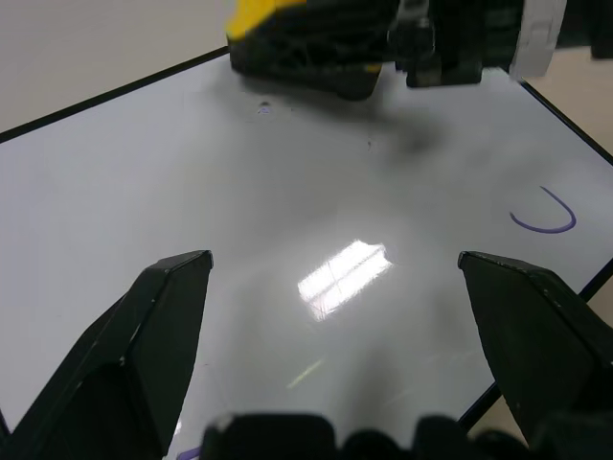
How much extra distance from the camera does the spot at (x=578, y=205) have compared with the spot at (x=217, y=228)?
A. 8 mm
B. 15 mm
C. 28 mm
C

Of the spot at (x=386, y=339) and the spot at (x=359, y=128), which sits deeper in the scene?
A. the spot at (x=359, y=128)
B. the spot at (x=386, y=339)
A

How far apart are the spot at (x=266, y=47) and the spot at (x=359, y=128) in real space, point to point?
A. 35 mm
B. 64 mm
B

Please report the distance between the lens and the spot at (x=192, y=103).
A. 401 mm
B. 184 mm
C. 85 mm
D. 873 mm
B

